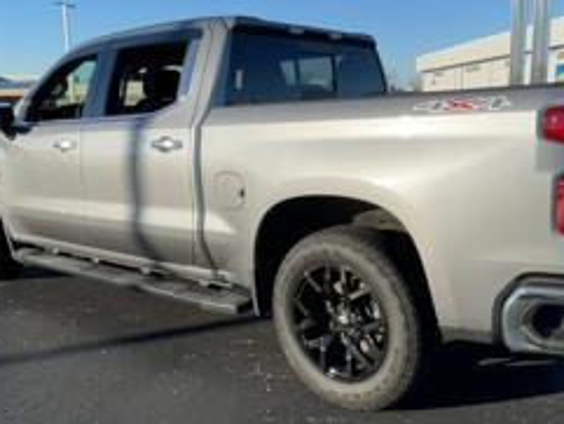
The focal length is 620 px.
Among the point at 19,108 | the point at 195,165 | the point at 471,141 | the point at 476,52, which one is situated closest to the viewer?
the point at 471,141

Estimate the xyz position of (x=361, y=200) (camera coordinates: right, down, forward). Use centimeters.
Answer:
(38, -6, 286)

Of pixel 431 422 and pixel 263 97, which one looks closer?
pixel 431 422

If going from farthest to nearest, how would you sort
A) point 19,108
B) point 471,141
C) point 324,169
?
point 19,108 > point 324,169 > point 471,141

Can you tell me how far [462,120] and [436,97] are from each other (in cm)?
19

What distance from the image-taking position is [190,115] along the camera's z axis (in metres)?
3.54

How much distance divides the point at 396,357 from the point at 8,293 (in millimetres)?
3671

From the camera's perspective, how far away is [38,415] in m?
3.21

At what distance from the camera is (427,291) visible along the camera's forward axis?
2.88 metres

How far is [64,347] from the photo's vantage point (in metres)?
4.06

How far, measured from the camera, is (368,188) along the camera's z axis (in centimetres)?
277

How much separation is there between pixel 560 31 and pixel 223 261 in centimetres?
3166

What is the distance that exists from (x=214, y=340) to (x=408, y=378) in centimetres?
158

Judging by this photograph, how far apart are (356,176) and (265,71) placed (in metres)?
1.28

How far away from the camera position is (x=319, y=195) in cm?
301

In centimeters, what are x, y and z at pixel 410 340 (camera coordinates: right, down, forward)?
(59, 58, 279)

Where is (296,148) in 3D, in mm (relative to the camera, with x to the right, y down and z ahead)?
(77, -309, 2996)

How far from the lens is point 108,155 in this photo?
13.4 ft

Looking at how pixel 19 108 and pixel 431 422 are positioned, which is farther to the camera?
pixel 19 108

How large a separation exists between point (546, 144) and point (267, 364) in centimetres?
211

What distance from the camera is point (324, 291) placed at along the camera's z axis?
314cm

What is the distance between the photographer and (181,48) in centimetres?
392

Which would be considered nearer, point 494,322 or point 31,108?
point 494,322
